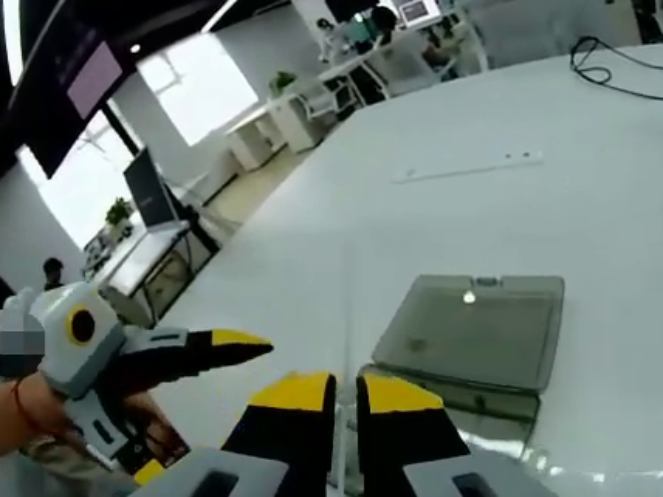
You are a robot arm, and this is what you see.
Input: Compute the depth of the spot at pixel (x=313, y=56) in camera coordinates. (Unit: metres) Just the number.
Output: 5.827
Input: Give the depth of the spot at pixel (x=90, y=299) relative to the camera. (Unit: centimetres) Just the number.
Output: 18.3
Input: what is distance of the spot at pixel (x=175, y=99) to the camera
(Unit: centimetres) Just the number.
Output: 439.5
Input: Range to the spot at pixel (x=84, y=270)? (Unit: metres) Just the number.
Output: 2.595
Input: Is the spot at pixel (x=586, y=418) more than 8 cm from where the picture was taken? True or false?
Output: True.
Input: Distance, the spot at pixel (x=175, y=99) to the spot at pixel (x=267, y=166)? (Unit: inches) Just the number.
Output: 76.5
